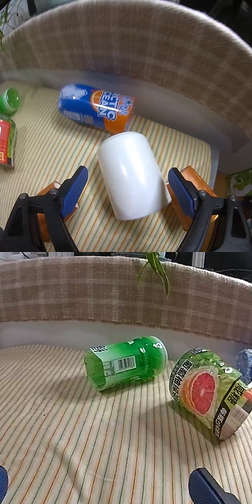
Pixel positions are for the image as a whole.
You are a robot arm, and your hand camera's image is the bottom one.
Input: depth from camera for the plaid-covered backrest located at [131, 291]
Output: roughly 40.1 centimetres
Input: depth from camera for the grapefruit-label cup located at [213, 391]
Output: roughly 23.3 centimetres
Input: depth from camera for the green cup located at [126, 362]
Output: roughly 30.7 centimetres
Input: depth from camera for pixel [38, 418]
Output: roughly 24.7 centimetres
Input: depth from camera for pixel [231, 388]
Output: roughly 22.2 centimetres
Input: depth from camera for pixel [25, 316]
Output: roughly 42.0 centimetres
